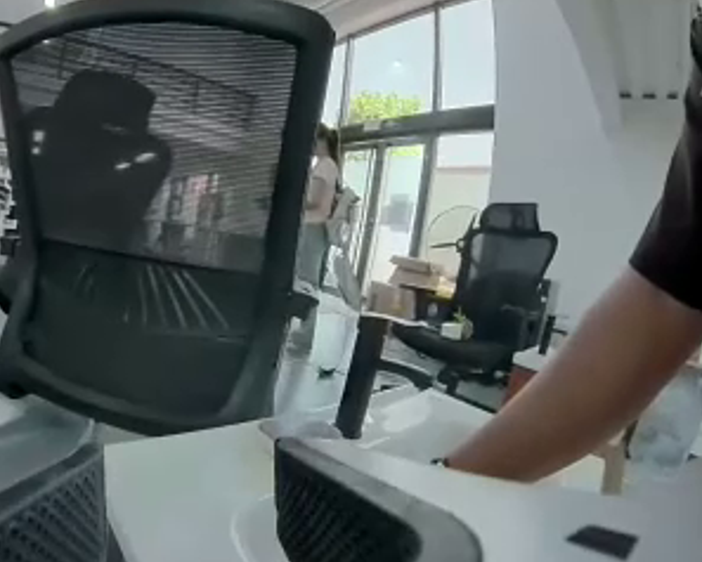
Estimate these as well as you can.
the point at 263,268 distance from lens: 0.468 m
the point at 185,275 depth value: 0.455 m
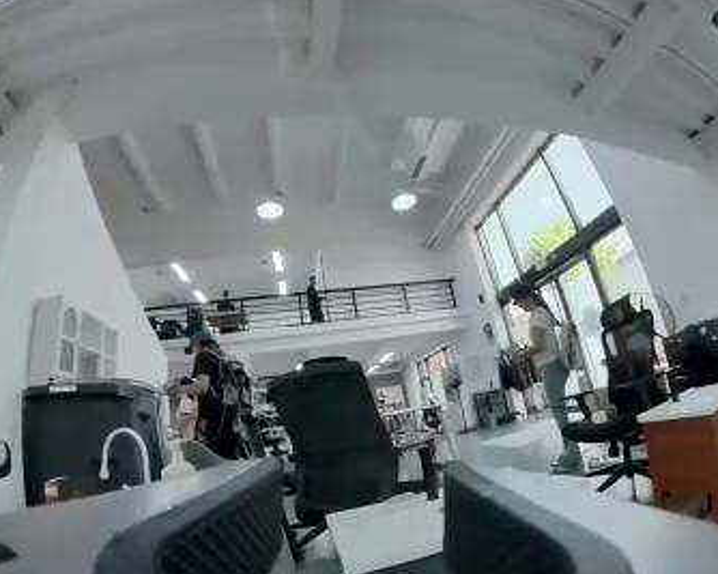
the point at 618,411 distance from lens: 1.493 m
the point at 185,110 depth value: 1.480 m
